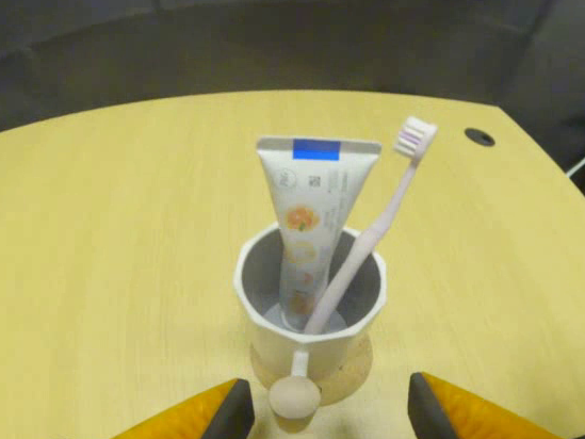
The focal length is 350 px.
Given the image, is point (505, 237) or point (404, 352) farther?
point (505, 237)

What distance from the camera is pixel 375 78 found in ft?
1.779

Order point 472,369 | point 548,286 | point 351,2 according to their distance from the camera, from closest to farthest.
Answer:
point 472,369 < point 548,286 < point 351,2

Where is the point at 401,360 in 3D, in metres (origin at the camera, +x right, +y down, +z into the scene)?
(0.084, 0.126, 0.237)

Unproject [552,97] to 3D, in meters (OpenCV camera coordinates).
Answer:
(0.513, -0.303, 0.504)

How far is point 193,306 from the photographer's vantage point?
26.8 cm

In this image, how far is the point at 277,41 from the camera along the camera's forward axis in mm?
483

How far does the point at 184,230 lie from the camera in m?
0.326

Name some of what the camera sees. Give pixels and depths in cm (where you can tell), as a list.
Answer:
- white toothpaste tube [314,195]
- wooden desktop [75,280]: 27.7 cm
- round cork coaster [352,376]: 22.7 cm
- black cloth wall [288,25]: 45.7 cm
- pale pink toothbrush [373,227]

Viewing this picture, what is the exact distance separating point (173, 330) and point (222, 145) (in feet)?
0.905

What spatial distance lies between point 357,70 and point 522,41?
31.6 cm

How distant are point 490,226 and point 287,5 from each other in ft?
1.507

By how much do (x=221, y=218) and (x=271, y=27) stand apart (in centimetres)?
36.7

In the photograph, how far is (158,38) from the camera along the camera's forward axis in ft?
1.509

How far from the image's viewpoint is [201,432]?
9.4 centimetres

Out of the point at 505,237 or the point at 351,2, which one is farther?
the point at 351,2

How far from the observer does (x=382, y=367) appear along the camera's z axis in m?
0.233

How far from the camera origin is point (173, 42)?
47.0cm
